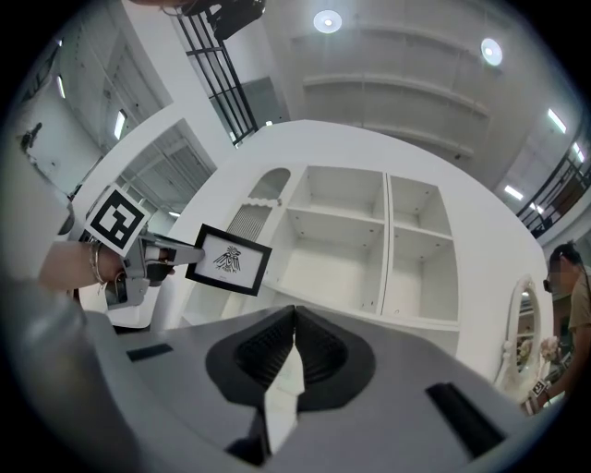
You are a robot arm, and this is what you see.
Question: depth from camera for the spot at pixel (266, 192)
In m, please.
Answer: The depth is 0.737 meters.

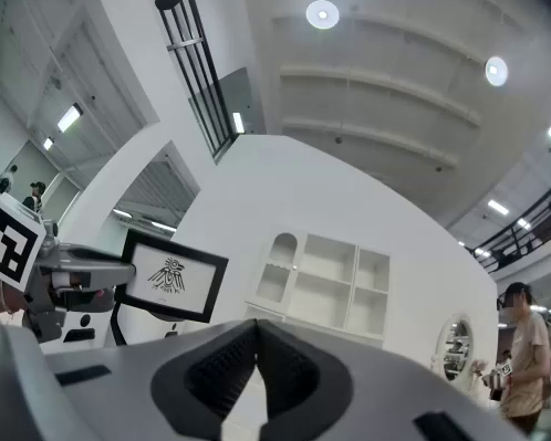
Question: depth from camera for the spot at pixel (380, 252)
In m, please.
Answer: The depth is 1.176 meters.

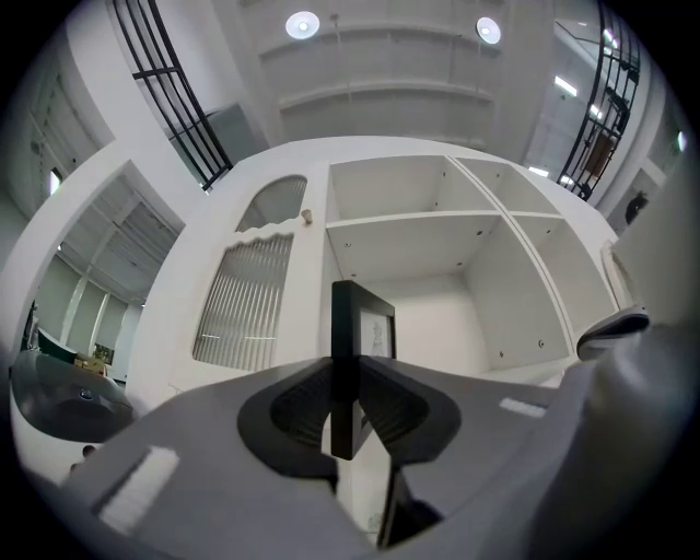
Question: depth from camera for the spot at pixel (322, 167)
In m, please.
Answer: The depth is 0.441 meters.

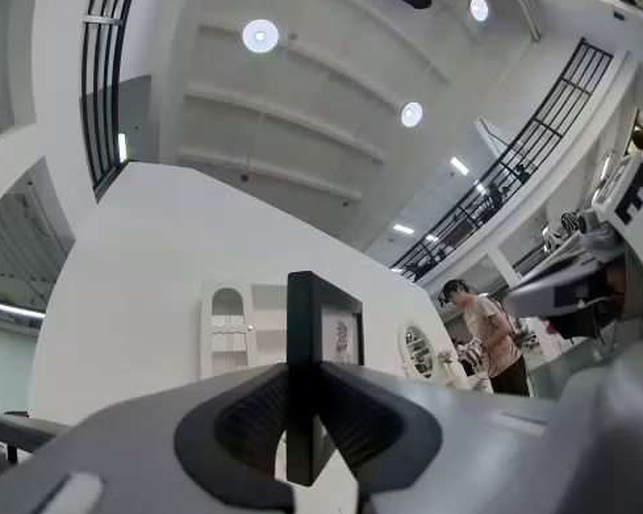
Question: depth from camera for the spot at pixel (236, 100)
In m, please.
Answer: The depth is 2.817 meters.

